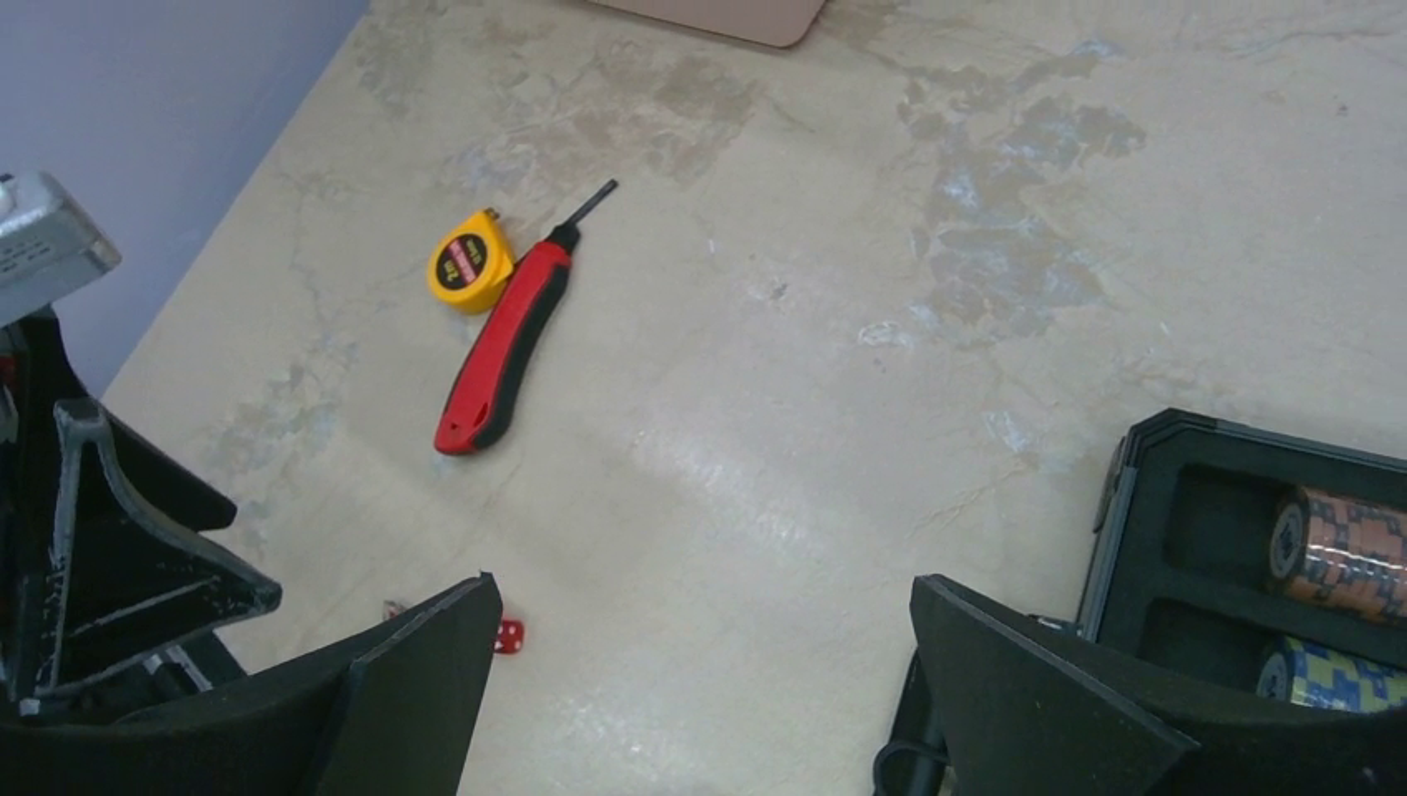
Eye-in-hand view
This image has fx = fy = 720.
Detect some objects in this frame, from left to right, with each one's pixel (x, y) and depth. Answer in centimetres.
1. yellow tape measure: [470, 269], 45.6 cm
2. red black screwdriver: [480, 405], 42.3 cm
3. black plastic object: [1178, 576], 25.4 cm
4. poker chip stack: [1295, 670], 22.4 cm
5. poker chip stack: [1328, 551], 22.9 cm

